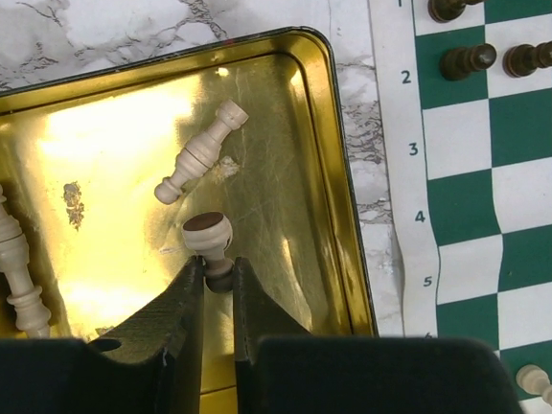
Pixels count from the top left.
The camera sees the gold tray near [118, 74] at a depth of 158 mm.
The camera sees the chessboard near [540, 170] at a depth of 239 mm.
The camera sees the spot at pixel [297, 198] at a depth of 219 mm.
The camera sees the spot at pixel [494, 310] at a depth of 250 mm.
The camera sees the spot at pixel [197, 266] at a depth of 128 mm.
